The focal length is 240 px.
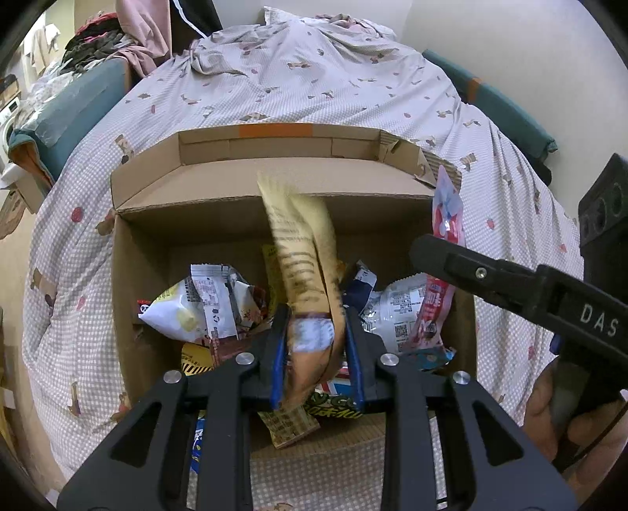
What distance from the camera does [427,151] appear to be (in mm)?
230

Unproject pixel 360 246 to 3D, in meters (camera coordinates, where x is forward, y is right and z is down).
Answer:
(0.267, 0.051, -0.006)

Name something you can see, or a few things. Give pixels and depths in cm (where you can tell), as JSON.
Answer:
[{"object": "open brown cardboard box", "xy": [149, 252], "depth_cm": 18.0}, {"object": "blurry tan snack packet", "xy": [304, 252]}]

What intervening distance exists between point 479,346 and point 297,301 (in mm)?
312

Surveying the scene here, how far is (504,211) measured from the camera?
14.81 inches

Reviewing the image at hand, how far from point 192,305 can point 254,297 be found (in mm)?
45

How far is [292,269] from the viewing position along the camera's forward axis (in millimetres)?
89

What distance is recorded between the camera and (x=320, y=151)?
0.314 m

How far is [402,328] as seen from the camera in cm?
17.6

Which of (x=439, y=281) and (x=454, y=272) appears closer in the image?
(x=454, y=272)

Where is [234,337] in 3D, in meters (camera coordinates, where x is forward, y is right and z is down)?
(0.141, -0.051, 0.054)

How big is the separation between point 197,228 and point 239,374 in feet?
0.498

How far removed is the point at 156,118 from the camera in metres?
0.375

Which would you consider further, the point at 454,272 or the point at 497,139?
the point at 497,139

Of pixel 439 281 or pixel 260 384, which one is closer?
pixel 260 384

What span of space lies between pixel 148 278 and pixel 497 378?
42.9cm

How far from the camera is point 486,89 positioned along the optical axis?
0.711 meters

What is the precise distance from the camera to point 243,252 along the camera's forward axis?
0.243 metres
